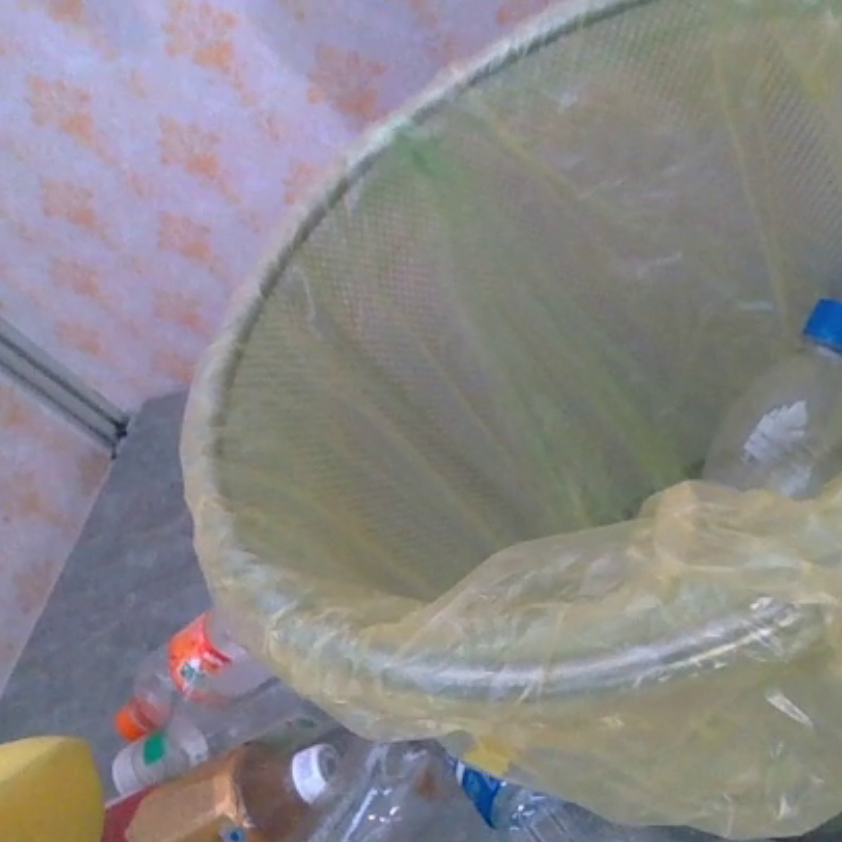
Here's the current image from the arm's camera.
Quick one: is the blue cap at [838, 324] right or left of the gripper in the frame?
right

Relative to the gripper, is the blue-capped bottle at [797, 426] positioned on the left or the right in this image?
right

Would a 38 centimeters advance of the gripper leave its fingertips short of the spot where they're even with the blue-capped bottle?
no

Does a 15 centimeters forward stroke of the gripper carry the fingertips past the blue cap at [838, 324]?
no

